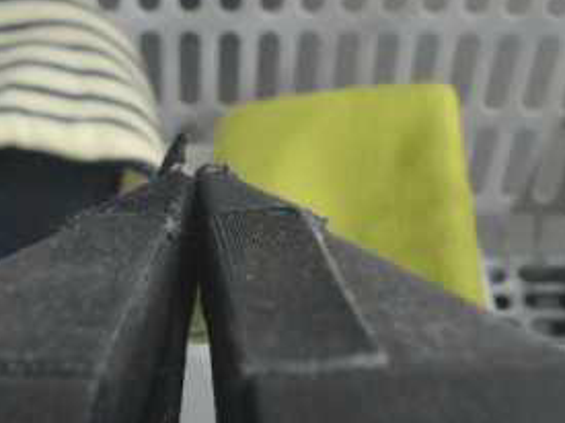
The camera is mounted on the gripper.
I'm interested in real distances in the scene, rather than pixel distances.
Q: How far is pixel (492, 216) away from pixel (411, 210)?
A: A string stretched from pixel (492, 216) to pixel (411, 210) would measure 5.8 inches.
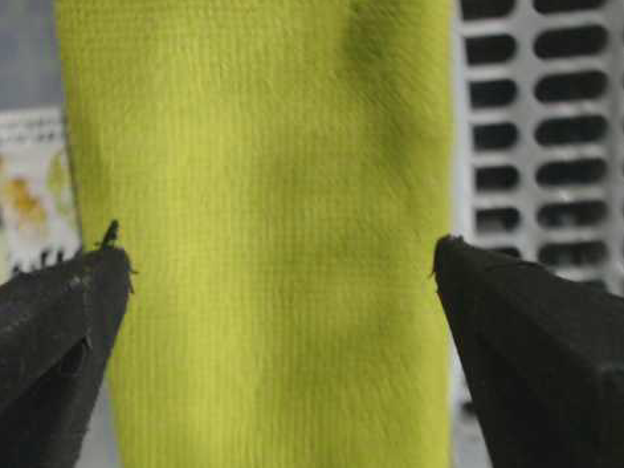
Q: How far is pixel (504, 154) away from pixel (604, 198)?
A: A string stretched from pixel (504, 154) to pixel (604, 198) would measure 1.4 inches.
